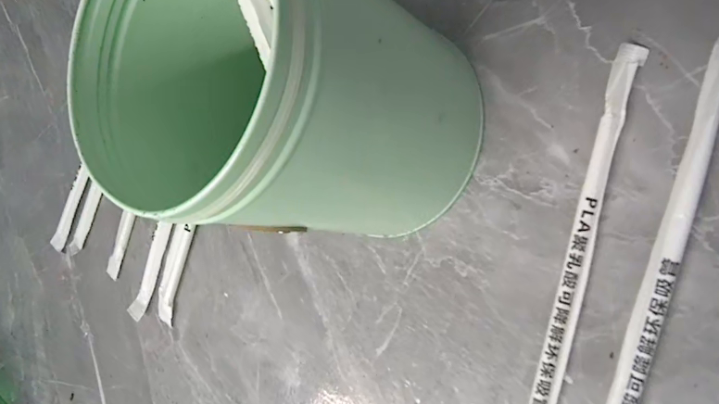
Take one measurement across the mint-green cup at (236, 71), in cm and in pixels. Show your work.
Real size ≈ 18.1 cm
Edge pixels: (76, 16), (476, 154)
Size in the image = √((476 − 76)² + (154 − 16)²) = 423 px
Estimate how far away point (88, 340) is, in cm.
46.8
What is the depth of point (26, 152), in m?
0.54
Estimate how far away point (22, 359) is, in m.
0.52
